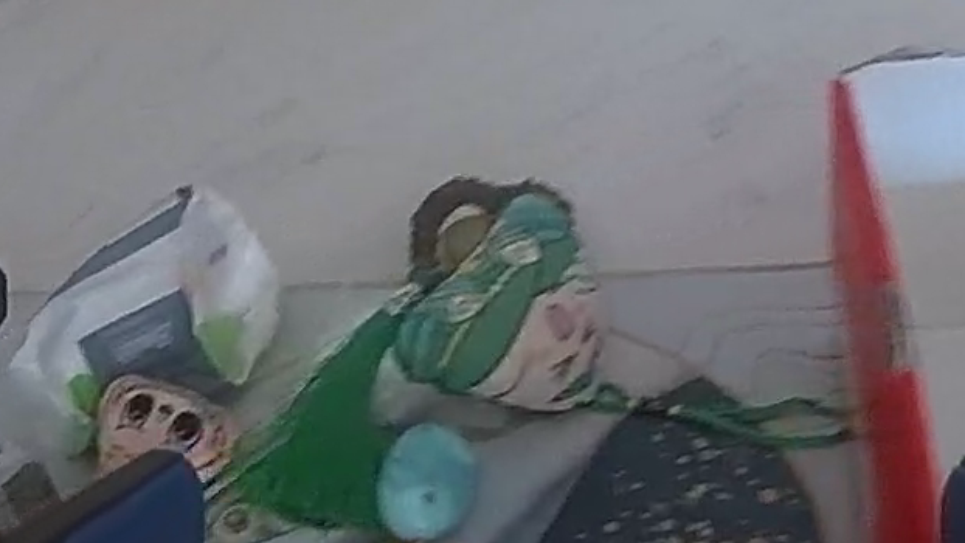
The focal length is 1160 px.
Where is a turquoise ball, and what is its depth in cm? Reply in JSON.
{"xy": [427, 481], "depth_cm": 34.9}
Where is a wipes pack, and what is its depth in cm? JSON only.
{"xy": [171, 303], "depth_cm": 40.2}
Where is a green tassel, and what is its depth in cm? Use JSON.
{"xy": [326, 442], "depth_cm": 36.6}
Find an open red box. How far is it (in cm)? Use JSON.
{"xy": [892, 380], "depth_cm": 26.4}
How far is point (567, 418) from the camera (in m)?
0.39
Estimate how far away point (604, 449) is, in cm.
37.9
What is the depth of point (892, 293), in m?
0.27
